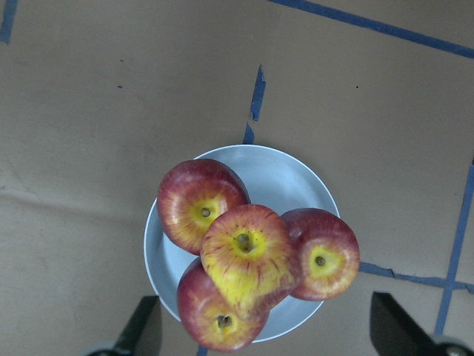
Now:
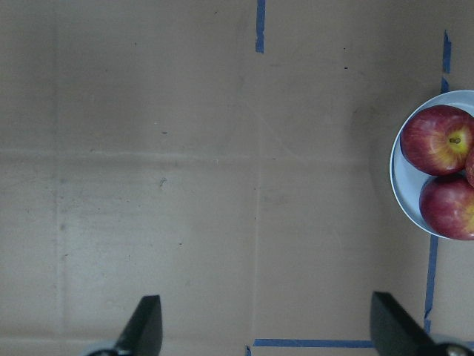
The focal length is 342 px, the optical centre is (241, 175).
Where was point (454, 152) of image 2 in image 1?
[198, 227]
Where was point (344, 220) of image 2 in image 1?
[86, 288]
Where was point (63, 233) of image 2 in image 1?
out of view
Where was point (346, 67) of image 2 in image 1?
[120, 86]
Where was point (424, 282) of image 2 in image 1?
out of view
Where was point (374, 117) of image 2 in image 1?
[148, 158]
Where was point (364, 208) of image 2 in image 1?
[115, 277]
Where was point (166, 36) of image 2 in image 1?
out of view
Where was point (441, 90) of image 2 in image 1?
[242, 141]
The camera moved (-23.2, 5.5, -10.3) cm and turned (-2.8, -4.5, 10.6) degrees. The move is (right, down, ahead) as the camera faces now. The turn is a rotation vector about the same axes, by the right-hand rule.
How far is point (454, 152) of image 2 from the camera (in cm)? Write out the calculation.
Match in image 1: (198, 227)
Lens distortion: small
Corrected for the turn = (198, 227) rotated by (2.8, 4.5, -10.6) degrees = (234, 214)
Parallax in x = 234 − 454 = -220 px
Pixels from centre = 234 − 241 = -7 px
Depth = (focal length × move right − pixels from centre × move ahead) / parallax = (342 × (-23.2) − (-7) × (-10.3)) / (-220) = (-7934.4 − 72.1) / (-220) = -8006.5 / (-220) = 36.4 cm
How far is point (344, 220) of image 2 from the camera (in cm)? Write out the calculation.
Match in image 1: (86, 288)
Lens distortion: small
Corrected for the turn = (86, 288) rotated by (2.8, 4.5, -10.6) degrees = (140, 290)
Parallax in x = 140 − 344 = -204 px
Pixels from centre = 140 − 241 = -101 px
Depth = (focal length × move right − pixels from centre × move ahead) / parallax = (342 × (-23.2) − (-101) × (-10.3)) / (-204) = (-7934.4 − 1040.3) / (-204) = -8974.7 / (-204) = 44.0 cm
